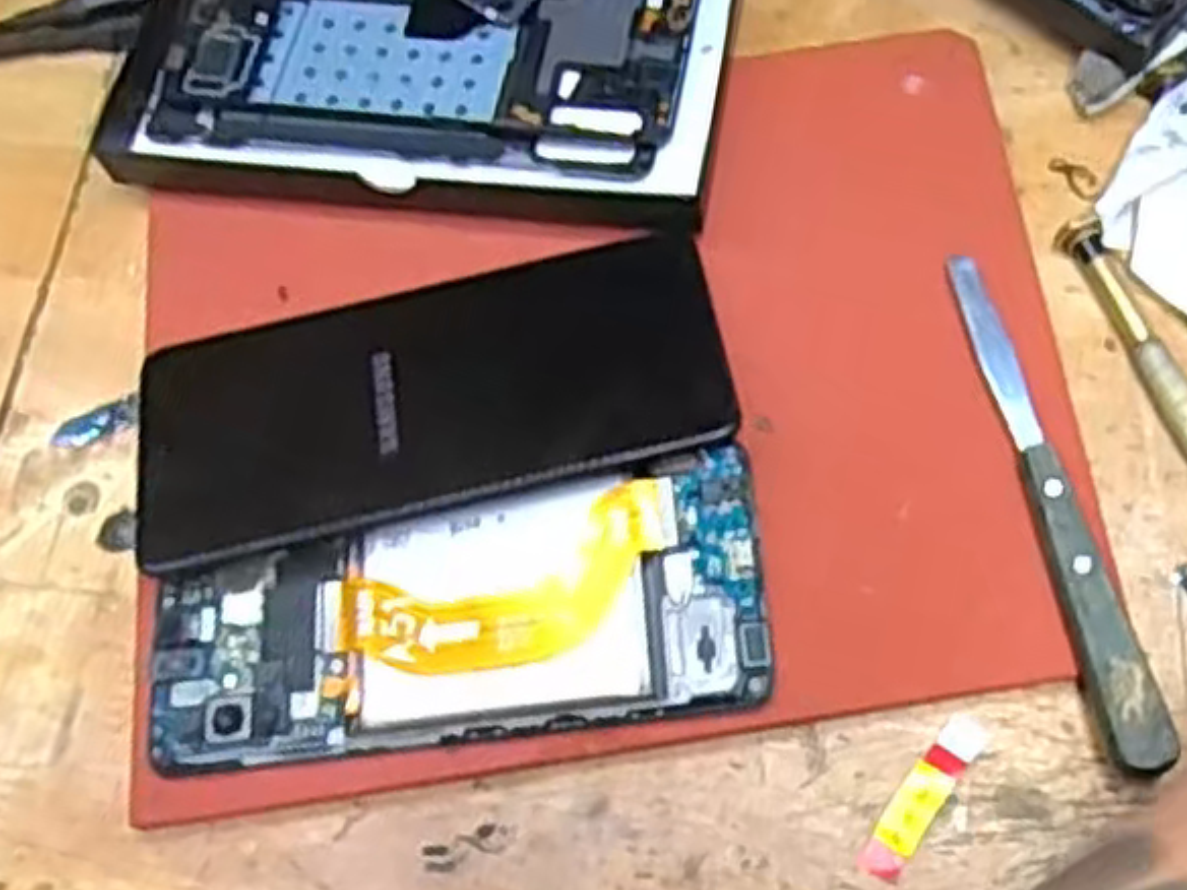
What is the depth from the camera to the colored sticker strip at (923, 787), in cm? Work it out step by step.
Edges: (974, 719), (870, 875)
Real size across the line of sight ≈ 4.6 cm
Size in the image = √((974 - 870)² + (875 - 719)²) = 187 px
Focal length ≈ 1350 px
Depth = focal length × real size / size in the image = 1350 × 4.6 / 187 = 33.2 cm
